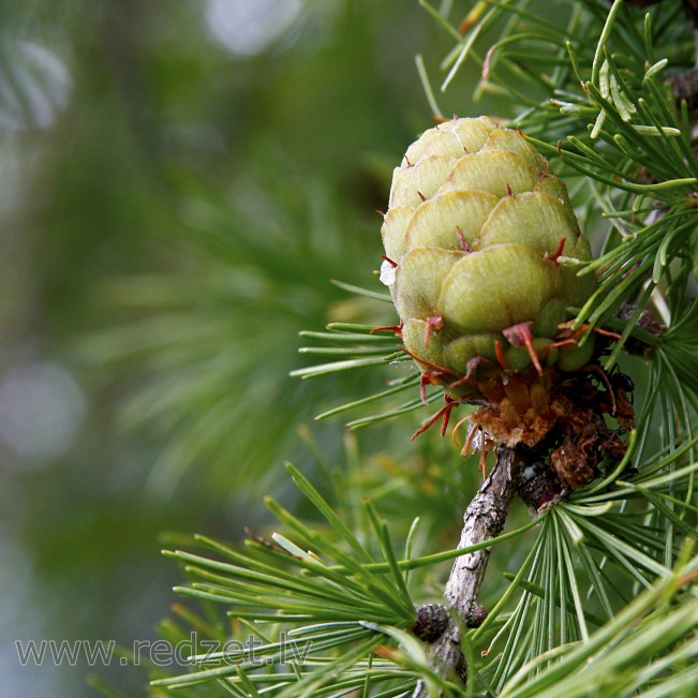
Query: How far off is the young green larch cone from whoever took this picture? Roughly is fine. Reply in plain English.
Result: I'd estimate 12cm.
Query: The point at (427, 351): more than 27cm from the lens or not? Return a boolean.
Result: False
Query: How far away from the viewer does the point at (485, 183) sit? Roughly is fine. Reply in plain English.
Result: 12cm.
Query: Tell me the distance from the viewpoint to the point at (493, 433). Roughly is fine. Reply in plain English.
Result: 13cm or so.
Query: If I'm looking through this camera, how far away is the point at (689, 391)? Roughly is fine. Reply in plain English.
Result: 14cm from the camera.
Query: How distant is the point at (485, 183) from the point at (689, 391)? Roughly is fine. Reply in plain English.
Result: I'd say 3cm.
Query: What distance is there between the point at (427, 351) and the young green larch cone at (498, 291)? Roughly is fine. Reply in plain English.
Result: My estimate is 1cm.
